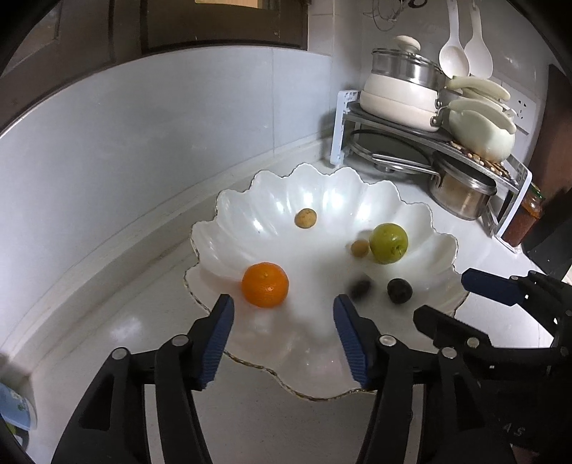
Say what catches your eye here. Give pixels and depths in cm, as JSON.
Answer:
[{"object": "orange", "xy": [264, 285], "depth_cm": 19.5}, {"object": "small tan fruit", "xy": [305, 217], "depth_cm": 28.0}, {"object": "white scalloped bowl", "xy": [250, 200], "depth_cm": 26.2}, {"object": "green apple", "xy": [389, 243], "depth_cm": 22.6}, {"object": "white counter", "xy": [143, 322], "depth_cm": 19.8}]

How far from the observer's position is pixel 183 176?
256mm

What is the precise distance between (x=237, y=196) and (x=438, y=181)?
37.7cm

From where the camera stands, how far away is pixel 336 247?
0.270 meters

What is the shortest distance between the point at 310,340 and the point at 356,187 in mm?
212

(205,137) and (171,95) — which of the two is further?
(205,137)

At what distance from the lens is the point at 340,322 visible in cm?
10.1

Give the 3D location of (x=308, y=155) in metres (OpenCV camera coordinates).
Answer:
(0.051, -0.181, 0.428)

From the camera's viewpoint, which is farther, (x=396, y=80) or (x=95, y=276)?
(x=396, y=80)

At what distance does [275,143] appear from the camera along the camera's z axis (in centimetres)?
35.9

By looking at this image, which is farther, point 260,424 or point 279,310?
point 279,310

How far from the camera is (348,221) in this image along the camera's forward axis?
29.6 cm

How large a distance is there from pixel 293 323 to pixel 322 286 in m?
0.056

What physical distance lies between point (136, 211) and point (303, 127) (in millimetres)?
337

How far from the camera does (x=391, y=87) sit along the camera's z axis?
0.275m

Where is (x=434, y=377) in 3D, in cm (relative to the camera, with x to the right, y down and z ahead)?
(5.4, 4.8, 5.3)

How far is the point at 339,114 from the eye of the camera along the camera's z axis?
13.49 inches

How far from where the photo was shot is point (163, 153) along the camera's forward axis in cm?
21.5
